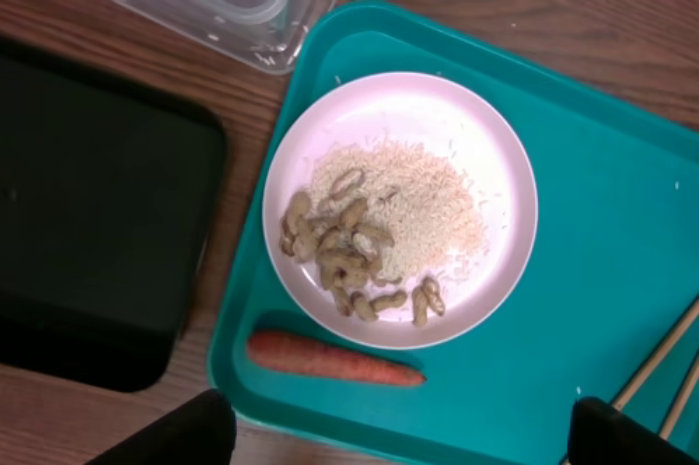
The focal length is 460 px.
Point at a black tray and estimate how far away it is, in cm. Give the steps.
Pixel: (67, 223)
Edges: (23, 365), (96, 70)
Span in the image = √((96 - 23)² + (365 - 70)²) = 304 px
Actual span ≈ 20.4 cm
Depth = focal length · actual span / span in the image = 460 · 20.4 / 304 = 30.9 cm
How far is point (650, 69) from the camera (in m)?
0.334
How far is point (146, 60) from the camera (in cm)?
29.3
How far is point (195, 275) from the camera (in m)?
0.308
